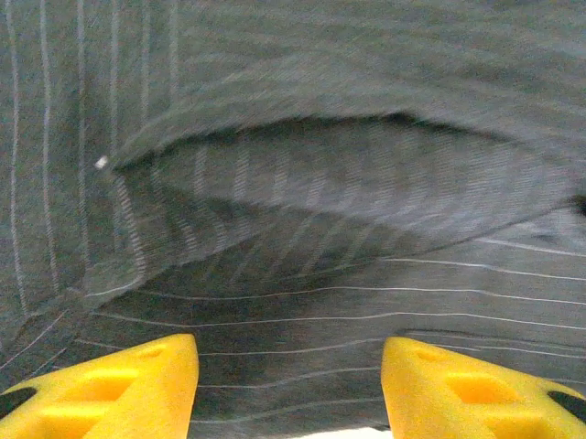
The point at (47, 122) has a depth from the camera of 14.5 centimetres.
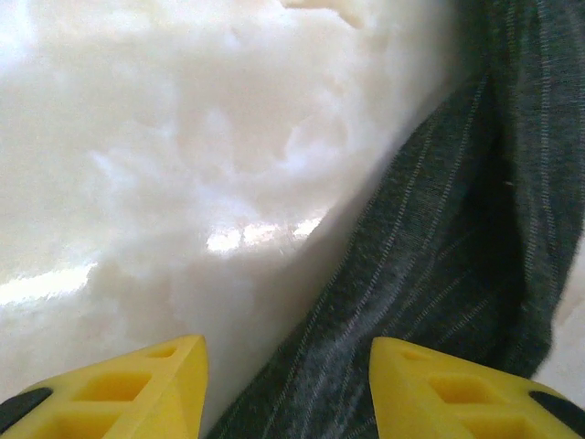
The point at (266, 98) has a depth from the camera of 11.9 centimetres.
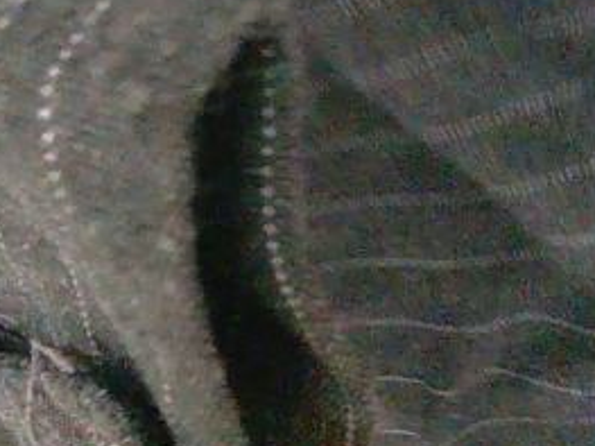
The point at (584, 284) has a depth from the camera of 16.7 centimetres.
